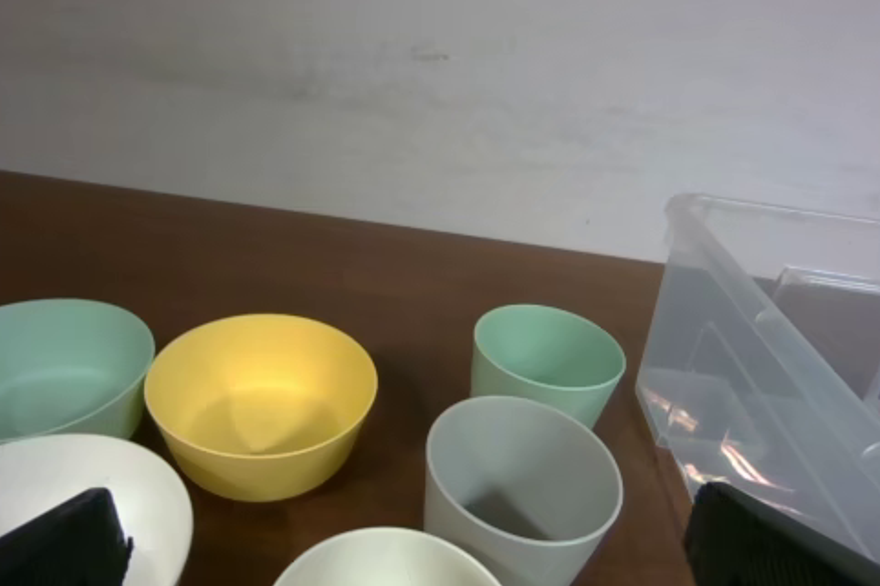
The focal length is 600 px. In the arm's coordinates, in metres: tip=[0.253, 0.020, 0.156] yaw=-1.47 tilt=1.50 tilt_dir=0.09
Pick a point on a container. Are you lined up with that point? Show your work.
Container: pixel (818, 387)
Where the gripper would land if it went straight down: below the picture
Offset right in the picture ≈ 0.152 m
Offset up in the picture ≈ 0.101 m
Picture right, in the arm's axes = (cos(yaw), sin(yaw)) = (cos(-1.47), sin(-1.47)) = (0.101, -0.995)
Picture up, in the arm's axes = (-sin(yaw), cos(yaw)) = (0.995, 0.101)
Move = offset right × picture right + offset up × picture up = 0.152 × (0.101, -0.995) + 0.101 × (0.995, 0.101) = (0.116, -0.141) m
Target = tip + move = (0.253, 0.020) + (0.116, -0.141) = (0.369, -0.121) m
Length of the move = √(0.116² + (-0.141)²) = 0.183 m
Lined up (within 0.02 m)? 0.183 ≥ 0.02, so no
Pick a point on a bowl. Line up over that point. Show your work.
Bowl: pixel (261, 382)
Where the gripper would land if it went straight down: below the picture
Offset right in the picture ≈ -0.074 m
Offset up in the picture ≈ 0.230 m
Picture right, in the arm's axes = (cos(yaw), sin(yaw)) = (cos(-1.47), sin(-1.47)) = (0.101, -0.995)
Picture up, in the arm's axes = (-sin(yaw), cos(yaw)) = (0.995, 0.101)
Move = offset right × picture right + offset up × picture up = -0.074 × (0.101, -0.995) + 0.230 × (0.995, 0.101) = (0.221, 0.097) m
Target = tip + move = (0.253, 0.020) + (0.221, 0.097) = (0.474, 0.117) m
Length of the move = √(0.221² + 0.097²) = 0.241 m
Lined up to begin with (within 0.02 m)? 0.241 ≥ 0.02, so no
